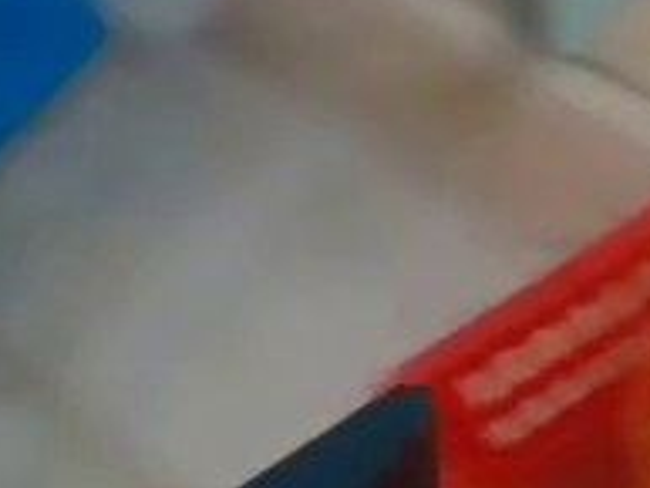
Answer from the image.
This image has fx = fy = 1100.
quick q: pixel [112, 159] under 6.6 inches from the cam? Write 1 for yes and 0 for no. 0
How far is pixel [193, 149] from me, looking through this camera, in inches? Approximately 10.1 inches.
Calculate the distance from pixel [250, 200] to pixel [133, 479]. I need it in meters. 0.063 meters or so.
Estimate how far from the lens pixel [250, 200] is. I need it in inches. Looks like 9.8 inches.
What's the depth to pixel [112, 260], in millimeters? About 252 millimeters from the camera.
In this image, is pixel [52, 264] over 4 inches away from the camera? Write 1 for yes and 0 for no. 1
